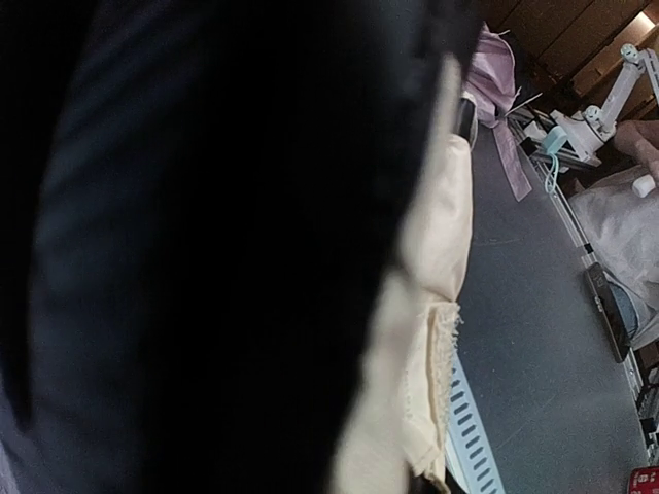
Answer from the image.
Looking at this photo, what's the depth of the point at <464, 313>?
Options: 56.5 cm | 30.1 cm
30.1 cm
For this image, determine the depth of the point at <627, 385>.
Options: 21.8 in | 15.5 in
15.5 in
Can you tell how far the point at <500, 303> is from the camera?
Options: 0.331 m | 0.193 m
0.331 m
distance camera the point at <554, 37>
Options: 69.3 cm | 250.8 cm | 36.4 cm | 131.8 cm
131.8 cm
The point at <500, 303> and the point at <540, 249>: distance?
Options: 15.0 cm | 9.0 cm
15.0 cm
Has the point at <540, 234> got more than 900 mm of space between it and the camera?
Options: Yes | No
No
